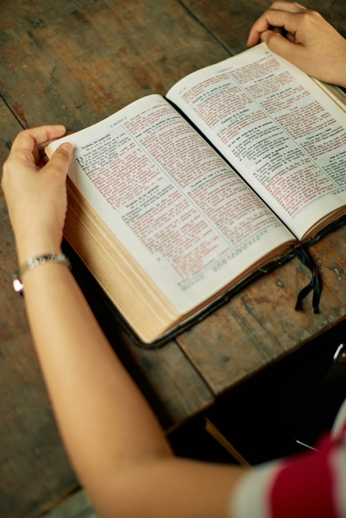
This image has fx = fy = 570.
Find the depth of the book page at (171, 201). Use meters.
0.55 m
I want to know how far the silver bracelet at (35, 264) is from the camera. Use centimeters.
50 cm
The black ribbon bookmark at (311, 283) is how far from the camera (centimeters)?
55 cm
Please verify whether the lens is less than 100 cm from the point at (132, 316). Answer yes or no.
yes
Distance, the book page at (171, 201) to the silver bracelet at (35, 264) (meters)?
0.14 m
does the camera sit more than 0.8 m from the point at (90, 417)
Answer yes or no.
no
